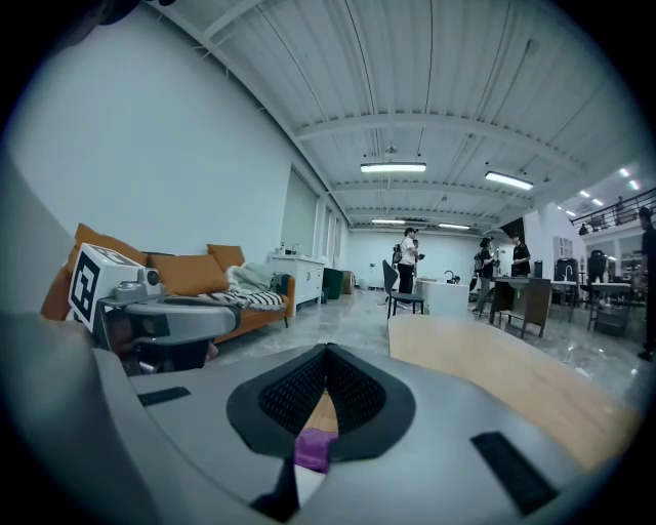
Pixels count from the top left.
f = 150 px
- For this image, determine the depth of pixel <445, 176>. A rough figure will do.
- 2.62 metres
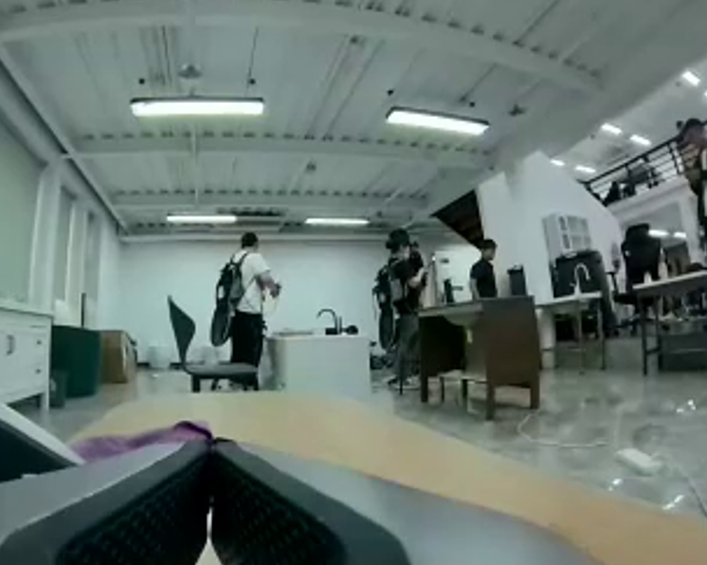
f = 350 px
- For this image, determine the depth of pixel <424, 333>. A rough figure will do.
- 2.93 metres
